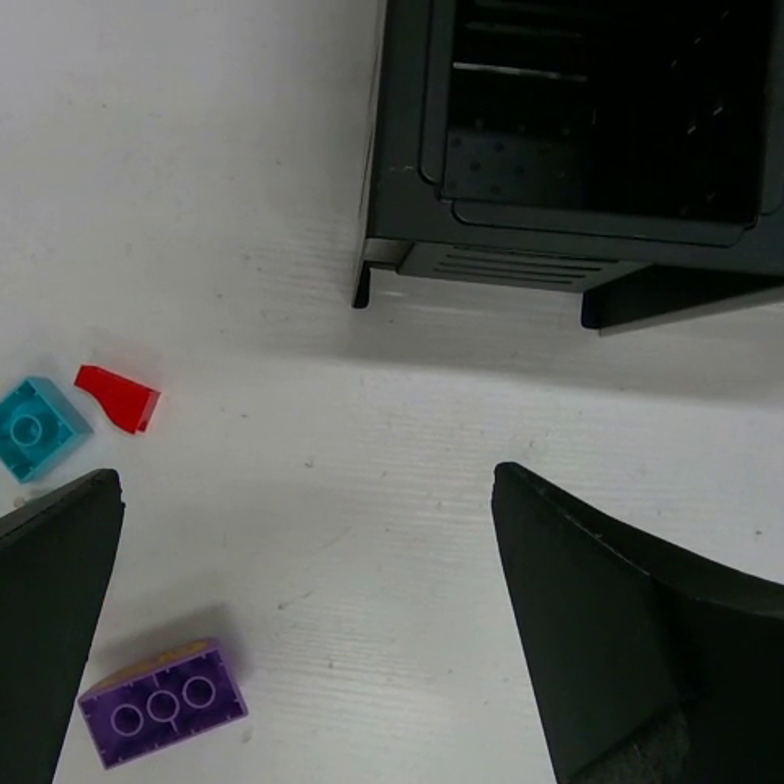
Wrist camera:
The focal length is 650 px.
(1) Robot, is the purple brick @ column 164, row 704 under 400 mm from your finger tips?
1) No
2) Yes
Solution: 2
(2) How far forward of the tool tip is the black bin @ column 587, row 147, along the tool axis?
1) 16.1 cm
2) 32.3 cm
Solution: 1
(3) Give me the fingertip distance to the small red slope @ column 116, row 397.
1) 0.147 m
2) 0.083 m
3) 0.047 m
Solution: 1
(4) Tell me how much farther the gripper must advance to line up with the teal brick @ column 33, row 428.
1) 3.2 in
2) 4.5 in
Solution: 1
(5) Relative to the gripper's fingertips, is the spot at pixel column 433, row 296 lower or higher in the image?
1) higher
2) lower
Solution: 1
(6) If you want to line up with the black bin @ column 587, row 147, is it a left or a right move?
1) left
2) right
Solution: 2
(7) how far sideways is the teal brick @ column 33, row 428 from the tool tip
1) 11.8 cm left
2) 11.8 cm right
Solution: 1
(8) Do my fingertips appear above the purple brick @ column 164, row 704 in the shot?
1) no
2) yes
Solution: 2
